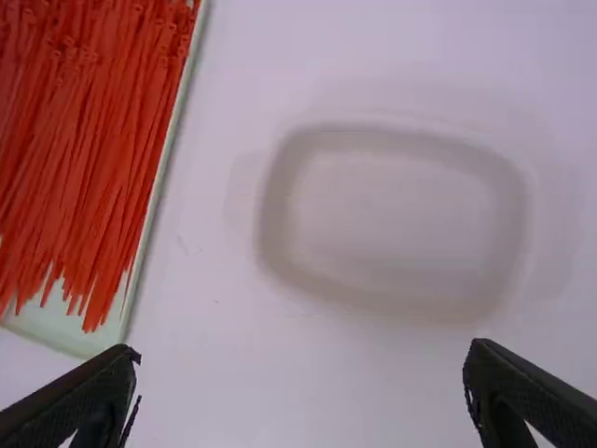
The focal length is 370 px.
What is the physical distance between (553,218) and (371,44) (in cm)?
19.7

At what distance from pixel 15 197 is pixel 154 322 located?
198 mm

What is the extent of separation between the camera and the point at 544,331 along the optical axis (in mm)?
262

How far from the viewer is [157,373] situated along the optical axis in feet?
1.076

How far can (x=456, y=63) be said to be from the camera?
11.34 inches

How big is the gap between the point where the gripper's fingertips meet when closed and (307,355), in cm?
21.6

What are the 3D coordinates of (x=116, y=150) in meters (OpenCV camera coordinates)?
(-0.173, -0.073, 0.343)

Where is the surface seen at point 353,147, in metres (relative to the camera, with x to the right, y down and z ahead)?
(0.044, -0.066, 0.299)

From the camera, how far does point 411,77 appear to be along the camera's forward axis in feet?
0.968

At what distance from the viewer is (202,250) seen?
0.326 metres

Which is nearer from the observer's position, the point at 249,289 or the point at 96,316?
the point at 249,289

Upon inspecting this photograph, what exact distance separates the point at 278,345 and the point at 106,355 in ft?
0.764

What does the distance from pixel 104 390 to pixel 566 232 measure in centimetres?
30.1

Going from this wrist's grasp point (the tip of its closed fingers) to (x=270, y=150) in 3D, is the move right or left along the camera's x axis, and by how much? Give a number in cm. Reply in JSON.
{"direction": "left", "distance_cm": 2.3}

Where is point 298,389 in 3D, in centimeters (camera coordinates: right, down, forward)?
(-0.1, 13.2, 29.9)

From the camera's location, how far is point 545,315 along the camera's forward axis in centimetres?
26.2

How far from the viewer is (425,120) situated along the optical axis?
0.953 ft

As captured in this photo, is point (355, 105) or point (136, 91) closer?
point (355, 105)

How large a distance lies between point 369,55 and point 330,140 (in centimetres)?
7.8

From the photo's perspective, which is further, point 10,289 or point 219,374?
point 10,289

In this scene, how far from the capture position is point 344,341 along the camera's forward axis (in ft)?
0.963

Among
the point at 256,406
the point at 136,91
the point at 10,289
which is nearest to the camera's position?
the point at 256,406

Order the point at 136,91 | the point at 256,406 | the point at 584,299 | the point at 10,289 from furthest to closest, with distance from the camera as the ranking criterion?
the point at 10,289 > the point at 136,91 > the point at 256,406 > the point at 584,299

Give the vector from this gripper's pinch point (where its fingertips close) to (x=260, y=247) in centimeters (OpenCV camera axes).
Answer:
(-3.3, -1.9, 20.6)

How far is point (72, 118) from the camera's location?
1.161 ft

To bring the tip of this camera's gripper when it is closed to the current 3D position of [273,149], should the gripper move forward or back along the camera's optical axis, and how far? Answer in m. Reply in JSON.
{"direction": "forward", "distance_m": 0.183}

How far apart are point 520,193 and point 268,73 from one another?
0.228 meters
